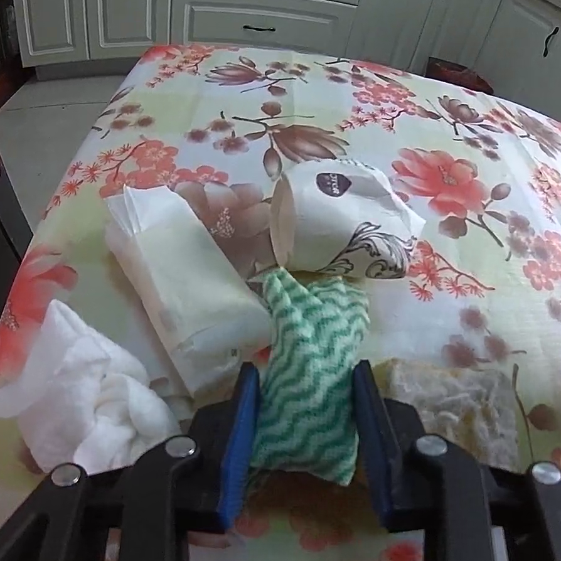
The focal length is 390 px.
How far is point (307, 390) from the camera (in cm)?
11.1
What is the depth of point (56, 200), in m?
0.188
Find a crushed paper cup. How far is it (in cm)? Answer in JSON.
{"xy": [337, 218], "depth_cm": 15.1}
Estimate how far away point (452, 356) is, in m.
0.176
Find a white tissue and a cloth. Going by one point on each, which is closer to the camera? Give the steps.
White tissue: at (208, 317), depth: about 14.2 cm
Cloth: at (306, 431), depth: about 10.8 cm
Comparison: 10.8 < 14.2
Closer: cloth
